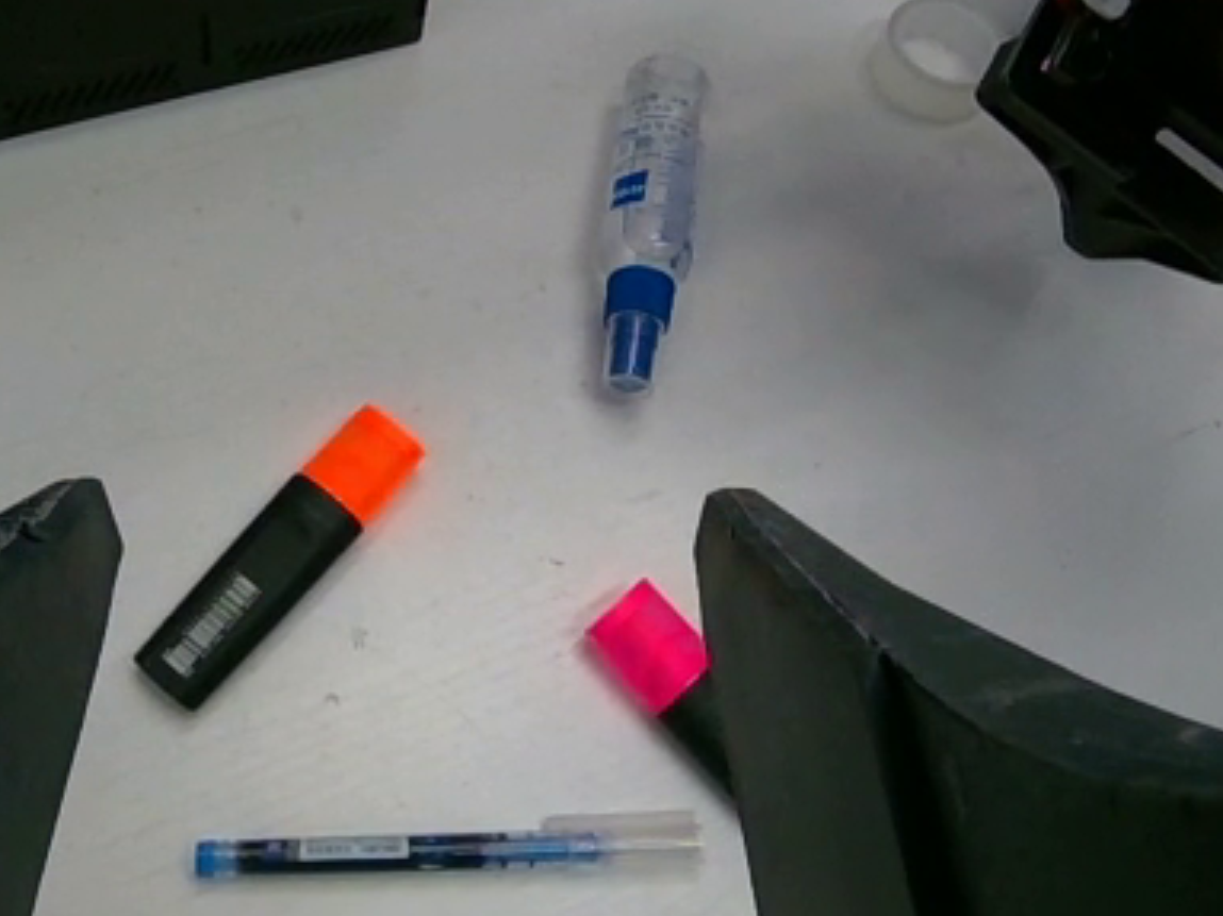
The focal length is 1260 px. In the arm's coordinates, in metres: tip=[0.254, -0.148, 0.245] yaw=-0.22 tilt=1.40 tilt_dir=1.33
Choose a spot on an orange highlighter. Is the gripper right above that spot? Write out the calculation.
Orange highlighter: at (317, 518)
Where the gripper would land: (321, 835)
Error right in the picture: about -0.006 m
Error up in the picture: about 0.088 m
Picture right, in the arm's axes = (cos(yaw), sin(yaw)) = (cos(-0.22), sin(-0.22)) = (0.976, -0.218)
Picture up, in the arm's axes = (-sin(yaw), cos(yaw)) = (0.218, 0.976)
Move = error right * picture right + error up * picture up = -0.006 * (0.976, -0.218) + 0.088 * (0.218, 0.976) = (0.013, 0.087) m
Target = tip + move = (0.254, -0.148) + (0.013, 0.087) = (0.267, -0.061) m
Distance to move = sqrt(0.013^2 + 0.087^2) = 0.088 m
Lined up (within 0.02 m)? 0.088 >= 0.02, so no
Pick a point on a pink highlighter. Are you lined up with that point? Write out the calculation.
Pink highlighter: at (656, 655)
Where the gripper would land: (321, 835)
Error right in the picture: about 0.094 m
Error up in the picture: about 0.051 m
Picture right, in the arm's axes = (cos(yaw), sin(yaw)) = (cos(-0.22), sin(-0.22)) = (0.976, -0.218)
Picture up, in the arm's axes = (-sin(yaw), cos(yaw)) = (0.218, 0.976)
Move = error right * picture right + error up * picture up = 0.094 * (0.976, -0.218) + 0.051 * (0.218, 0.976) = (0.103, 0.029) m
Target = tip + move = (0.254, -0.148) + (0.103, 0.029) = (0.357, -0.119) m
Distance to move = sqrt(0.103^2 + 0.029^2) = 0.107 m
Lined up (within 0.02 m)? 0.107 >= 0.02, so no
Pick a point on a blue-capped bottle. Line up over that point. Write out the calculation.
Blue-capped bottle: at (649, 209)
Where the gripper would land: (321, 835)
Error right in the picture: about 0.098 m
Error up in the picture: about 0.198 m
Picture right, in the arm's axes = (cos(yaw), sin(yaw)) = (cos(-0.22), sin(-0.22)) = (0.976, -0.218)
Picture up, in the arm's axes = (-sin(yaw), cos(yaw)) = (0.218, 0.976)
Move = error right * picture right + error up * picture up = 0.098 * (0.976, -0.218) + 0.198 * (0.218, 0.976) = (0.139, 0.172) m
Target = tip + move = (0.254, -0.148) + (0.139, 0.172) = (0.393, 0.024) m
Distance to move = sqrt(0.139^2 + 0.172^2) = 0.221 m
Lined up already (within 0.02 m)? 0.221 >= 0.02, so no
